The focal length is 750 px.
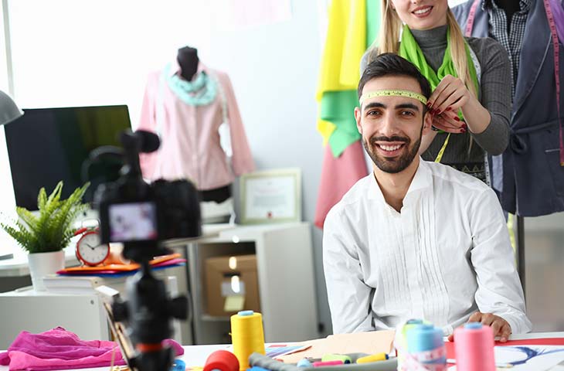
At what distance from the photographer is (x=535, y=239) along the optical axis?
304 cm

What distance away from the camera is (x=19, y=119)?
10.3ft

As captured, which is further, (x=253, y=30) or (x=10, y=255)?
(x=253, y=30)

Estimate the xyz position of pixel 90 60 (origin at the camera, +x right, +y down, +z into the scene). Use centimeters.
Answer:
(-103, -67, 402)

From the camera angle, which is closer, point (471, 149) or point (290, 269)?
point (471, 149)

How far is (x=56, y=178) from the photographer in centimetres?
322

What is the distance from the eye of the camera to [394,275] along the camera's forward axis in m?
1.83

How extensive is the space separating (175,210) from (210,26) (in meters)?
3.47

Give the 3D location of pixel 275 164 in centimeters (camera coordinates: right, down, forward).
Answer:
(-4, -12, 427)

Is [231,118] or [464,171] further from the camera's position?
[231,118]

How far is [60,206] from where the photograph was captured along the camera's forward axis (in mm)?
2793

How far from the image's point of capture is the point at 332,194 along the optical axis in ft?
12.5

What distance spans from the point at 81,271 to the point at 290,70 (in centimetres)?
199

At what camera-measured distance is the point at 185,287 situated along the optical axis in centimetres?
386

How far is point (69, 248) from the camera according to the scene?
10.9 ft

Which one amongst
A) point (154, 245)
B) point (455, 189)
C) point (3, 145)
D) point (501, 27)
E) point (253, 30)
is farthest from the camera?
point (253, 30)

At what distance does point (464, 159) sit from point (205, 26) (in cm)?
240

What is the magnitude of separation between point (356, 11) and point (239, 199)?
132 cm

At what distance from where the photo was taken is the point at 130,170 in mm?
1004

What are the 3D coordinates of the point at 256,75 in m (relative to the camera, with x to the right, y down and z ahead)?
(-0.15, -0.63, 4.27)

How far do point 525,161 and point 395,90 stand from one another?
3.48 ft

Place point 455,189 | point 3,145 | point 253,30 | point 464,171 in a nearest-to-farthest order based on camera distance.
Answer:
point 455,189, point 464,171, point 3,145, point 253,30

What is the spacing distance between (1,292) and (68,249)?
0.33 metres
